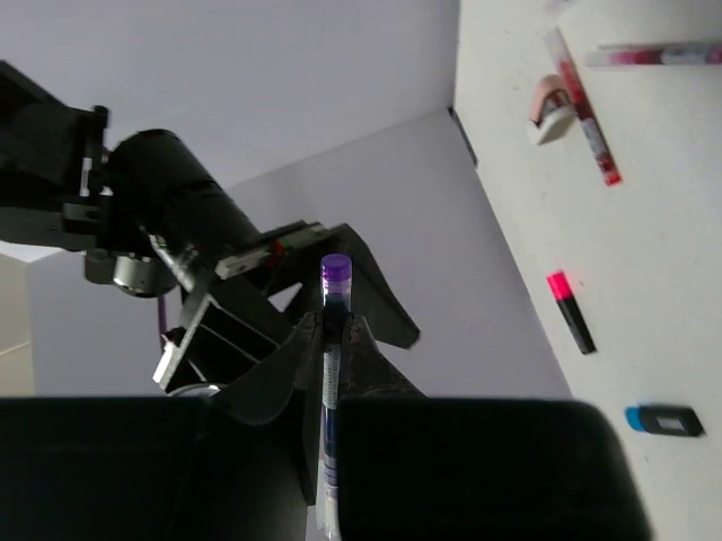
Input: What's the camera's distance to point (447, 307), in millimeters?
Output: It's about 774 mm away.
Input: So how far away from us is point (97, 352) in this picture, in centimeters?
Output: It's roughly 86 cm from the lens.
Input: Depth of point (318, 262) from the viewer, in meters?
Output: 0.28 m, roughly.
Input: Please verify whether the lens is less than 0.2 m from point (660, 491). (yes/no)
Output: no
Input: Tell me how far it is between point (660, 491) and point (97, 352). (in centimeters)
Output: Best guess: 92 cm.
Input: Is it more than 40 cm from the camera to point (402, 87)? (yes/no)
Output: yes
